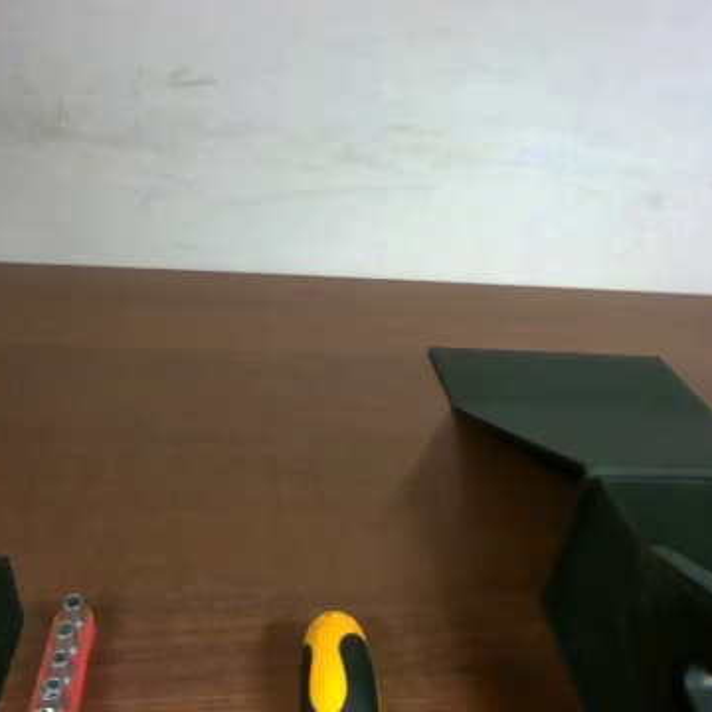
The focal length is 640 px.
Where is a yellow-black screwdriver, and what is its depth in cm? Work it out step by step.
Pixel: (339, 679)
Edge pixels: (303, 661), (370, 661)
Apparent size = 370 − 303 = 67 px
Physical size ≈ 2.6 cm
Depth = focal length × physical size ÷ apparent size = 640 × 2.6 ÷ 67 = 24.8 cm
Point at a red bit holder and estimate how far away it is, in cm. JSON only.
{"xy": [72, 641], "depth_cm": 25.3}
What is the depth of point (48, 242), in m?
0.594
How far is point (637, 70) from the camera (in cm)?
57.2
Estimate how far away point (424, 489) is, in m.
0.378
